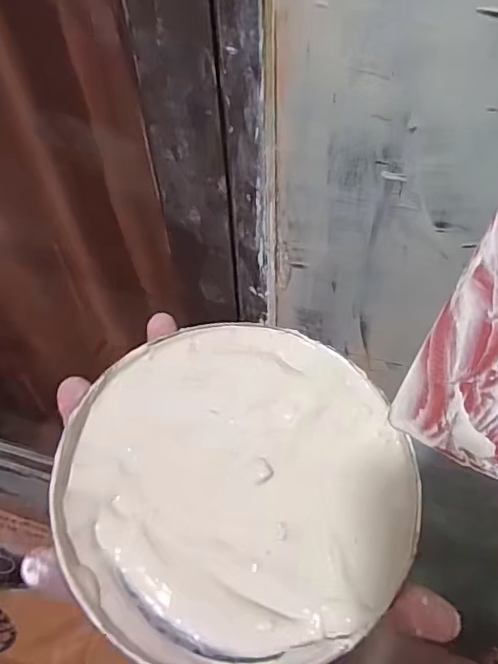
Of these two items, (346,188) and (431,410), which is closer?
(431,410)

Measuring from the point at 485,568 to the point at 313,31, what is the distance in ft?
2.75

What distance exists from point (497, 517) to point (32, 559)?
82.5 centimetres

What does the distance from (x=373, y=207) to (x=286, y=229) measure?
3.30 inches

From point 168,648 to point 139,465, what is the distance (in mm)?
70

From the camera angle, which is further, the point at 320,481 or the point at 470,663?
the point at 470,663

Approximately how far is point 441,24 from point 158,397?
0.883 ft

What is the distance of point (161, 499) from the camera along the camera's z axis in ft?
0.71

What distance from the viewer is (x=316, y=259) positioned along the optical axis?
46.9 centimetres

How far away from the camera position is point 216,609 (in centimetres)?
19.5

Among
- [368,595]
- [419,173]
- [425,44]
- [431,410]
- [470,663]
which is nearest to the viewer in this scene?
[368,595]

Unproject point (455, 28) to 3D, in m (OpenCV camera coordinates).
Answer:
(0.124, -0.178, 0.298)

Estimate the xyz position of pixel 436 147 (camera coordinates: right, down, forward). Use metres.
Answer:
(0.134, -0.128, 0.352)

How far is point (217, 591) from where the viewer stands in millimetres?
199

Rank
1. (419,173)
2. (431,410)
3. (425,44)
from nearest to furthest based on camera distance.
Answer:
(431,410) → (425,44) → (419,173)

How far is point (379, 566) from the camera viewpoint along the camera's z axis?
205 mm

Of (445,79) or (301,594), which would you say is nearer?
(301,594)

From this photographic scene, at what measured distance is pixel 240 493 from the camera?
0.724 ft

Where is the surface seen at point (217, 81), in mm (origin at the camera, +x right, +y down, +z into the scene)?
(-19, -183, 393)

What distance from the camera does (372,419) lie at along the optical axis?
241 mm

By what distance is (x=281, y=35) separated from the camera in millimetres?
343

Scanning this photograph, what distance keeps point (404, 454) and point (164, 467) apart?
0.356 ft

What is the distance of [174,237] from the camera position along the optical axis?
53.3 centimetres
